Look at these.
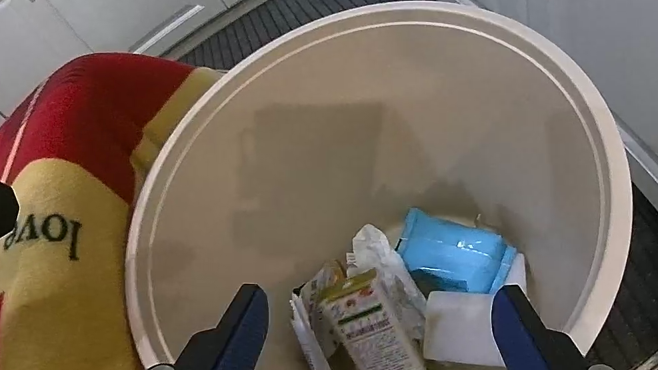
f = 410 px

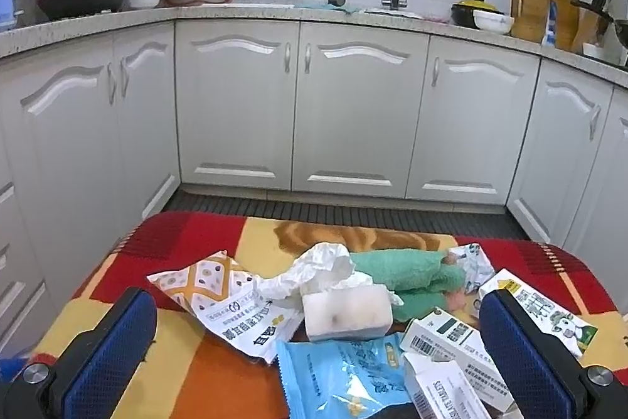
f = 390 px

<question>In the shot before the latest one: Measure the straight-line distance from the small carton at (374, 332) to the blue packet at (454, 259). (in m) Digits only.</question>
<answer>0.10</answer>
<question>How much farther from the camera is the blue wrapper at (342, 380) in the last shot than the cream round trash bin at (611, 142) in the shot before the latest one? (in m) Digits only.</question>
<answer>0.07</answer>
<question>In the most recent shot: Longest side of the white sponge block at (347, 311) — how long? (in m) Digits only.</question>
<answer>0.06</answer>
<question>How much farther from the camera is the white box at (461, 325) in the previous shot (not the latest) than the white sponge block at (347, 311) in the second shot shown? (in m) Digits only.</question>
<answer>0.10</answer>
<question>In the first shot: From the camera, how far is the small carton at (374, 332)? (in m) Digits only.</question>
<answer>0.33</answer>
